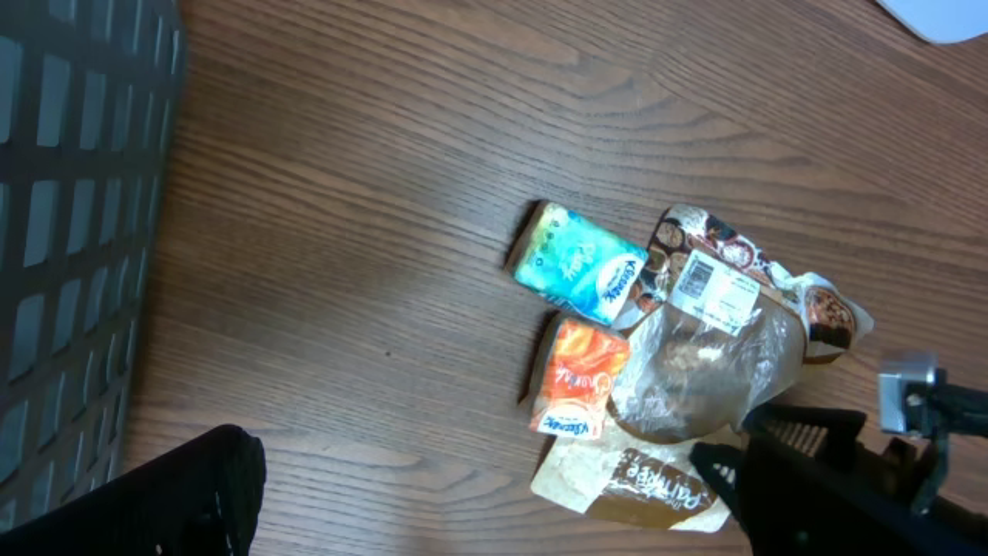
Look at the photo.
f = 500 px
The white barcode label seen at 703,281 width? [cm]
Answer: 4.3 cm.
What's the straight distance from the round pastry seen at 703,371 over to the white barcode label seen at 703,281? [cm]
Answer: 6.4 cm.
